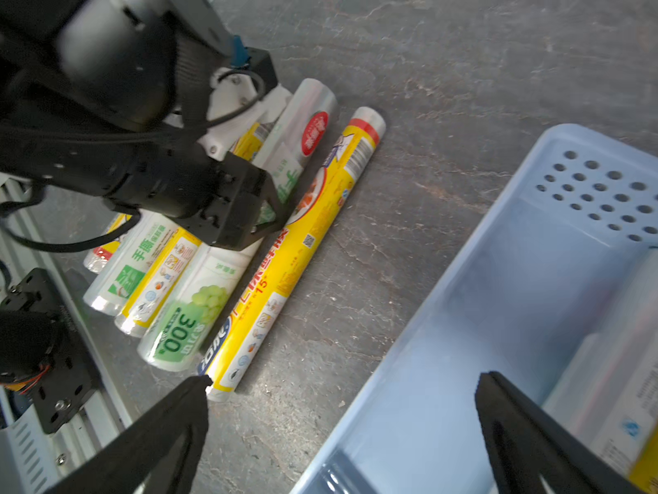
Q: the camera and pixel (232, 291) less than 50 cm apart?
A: Yep
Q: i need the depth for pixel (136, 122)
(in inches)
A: About 5.3 in
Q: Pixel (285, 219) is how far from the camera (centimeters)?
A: About 30.9 cm
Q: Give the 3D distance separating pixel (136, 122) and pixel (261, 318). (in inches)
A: About 6.8 in
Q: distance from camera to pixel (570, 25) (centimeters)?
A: About 30.4 cm
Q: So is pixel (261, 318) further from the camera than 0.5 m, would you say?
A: Nope
